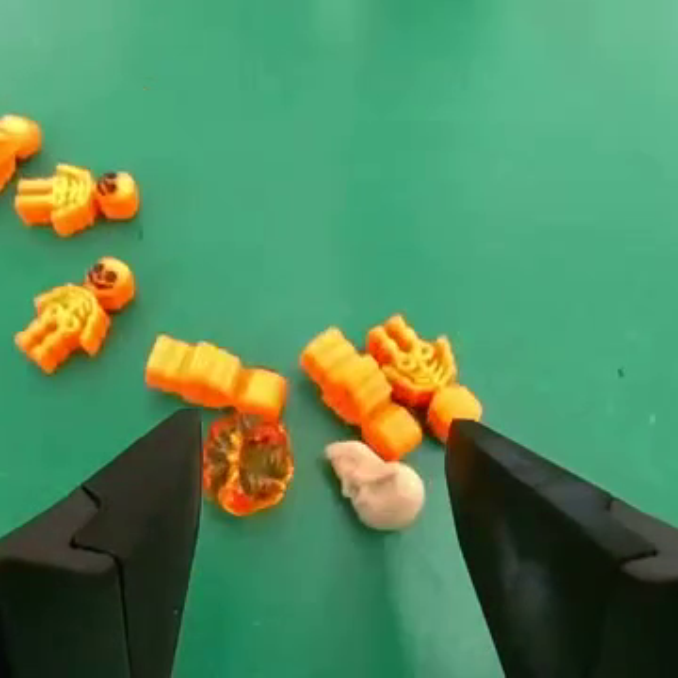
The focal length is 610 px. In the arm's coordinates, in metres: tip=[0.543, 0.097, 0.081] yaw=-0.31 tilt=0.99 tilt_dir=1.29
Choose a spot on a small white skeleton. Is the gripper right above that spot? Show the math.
Small white skeleton: pixel (383, 483)
Where the gripper would land: (315, 531)
Offset right in the image: about 0.016 m
Offset up in the image: about 0.007 m
Image right, in the arm's axes = (cos(yaw), sin(yaw)) = (cos(-0.31), sin(-0.31)) = (0.952, -0.305)
Image up, in the arm's axes = (-sin(yaw), cos(yaw)) = (0.305, 0.952)
Move = offset right * image right + offset up * image up = 0.016 * (0.952, -0.305) + 0.007 * (0.305, 0.952) = (0.017, 0.002) m
Goal = tip + move = (0.543, 0.097) + (0.017, 0.002) = (0.560, 0.099) m
Distance to move = sqrt(0.017^2 + 0.002^2) = 0.017 m
Lined up (within 0.02 m)? 0.017 < 0.02, so yes
